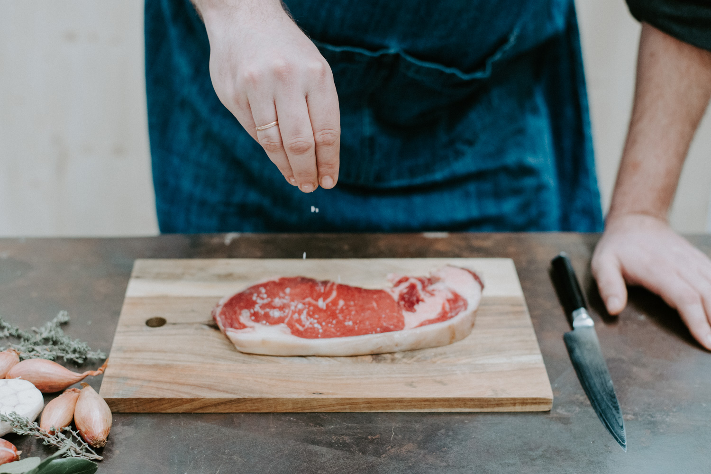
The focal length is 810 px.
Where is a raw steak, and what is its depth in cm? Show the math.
Location: (351, 315)
Edges: (217, 322), (477, 305)
Apparent span = sqrt((477 - 217)**2 + (322 - 305)**2) = 261 px
Physical span ~ 22.2 cm
Depth = focal length * physical span / apparent span = 810 * 22.2 / 261 = 68.9 cm
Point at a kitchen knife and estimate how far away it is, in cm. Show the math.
Location: (587, 350)
Edges: (557, 256), (625, 451)
Apparent span = sqrt((625 - 557)**2 + (451 - 256)**2) = 207 px
Physical span ~ 16.9 cm
Depth = focal length * physical span / apparent span = 810 * 16.9 / 207 = 66.1 cm
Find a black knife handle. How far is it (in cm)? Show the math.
Location: (567, 283)
Edges: (558, 255), (575, 309)
Apparent span = sqrt((575 - 558)**2 + (309 - 255)**2) = 57 px
Physical span ~ 5.2 cm
Depth = focal length * physical span / apparent span = 810 * 5.2 / 57 = 73.9 cm
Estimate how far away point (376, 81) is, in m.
0.794
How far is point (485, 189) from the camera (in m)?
0.882
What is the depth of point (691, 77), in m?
0.808
